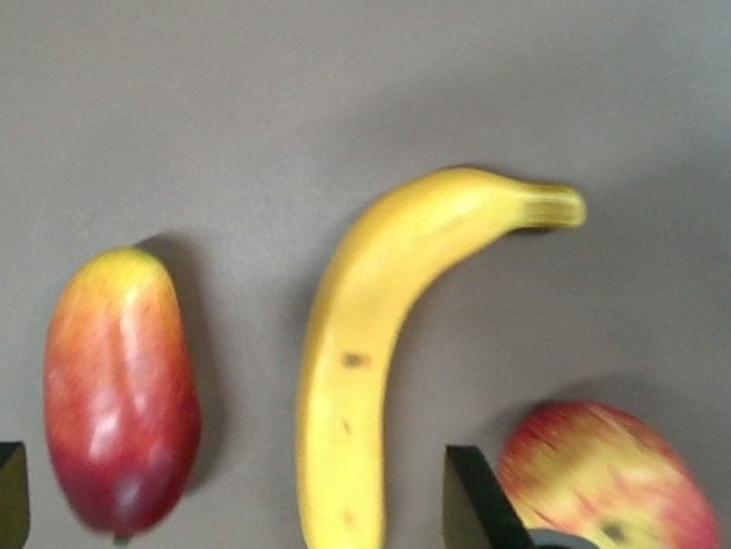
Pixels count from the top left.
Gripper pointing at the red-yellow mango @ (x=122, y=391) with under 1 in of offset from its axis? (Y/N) N.
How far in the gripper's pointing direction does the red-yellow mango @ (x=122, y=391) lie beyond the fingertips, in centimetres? The red-yellow mango @ (x=122, y=391): 11.5 cm.
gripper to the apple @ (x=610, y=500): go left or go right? Right, that's it.
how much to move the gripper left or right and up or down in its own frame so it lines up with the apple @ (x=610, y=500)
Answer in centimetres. It's 12.3 cm right and 4.1 cm down.
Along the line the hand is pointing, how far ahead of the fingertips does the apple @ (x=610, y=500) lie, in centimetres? Close to 7.0 cm.
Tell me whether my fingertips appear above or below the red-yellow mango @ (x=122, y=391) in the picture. The fingertips appear below the red-yellow mango @ (x=122, y=391) in the picture.
